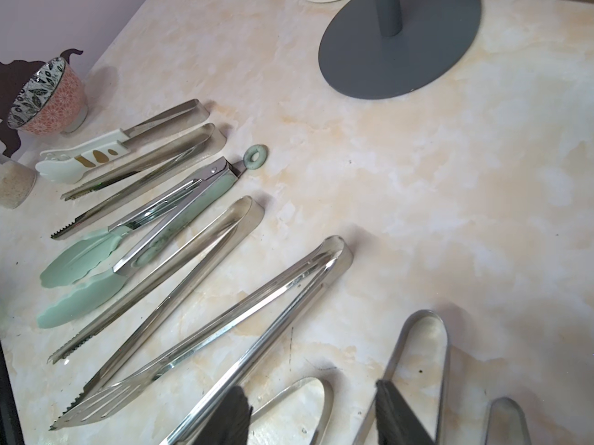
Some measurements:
Which is at less depth: the spot at pixel <88, 39> or the spot at pixel <192, 329>?
the spot at pixel <192, 329>
Which is at less depth: the spot at pixel <5, 140> or the spot at pixel <268, 404>?
the spot at pixel <268, 404>
Which is at less depth: the spot at pixel <129, 326> or the spot at pixel <566, 141>?
the spot at pixel <566, 141>
The spot at pixel <88, 39> is how far from the spot at pixel <5, 140>? (in centimetres)
22.3 centimetres
I'd like the distance from the camera to the spot at pixel <392, 43>. (in centimetres)
26.7 centimetres
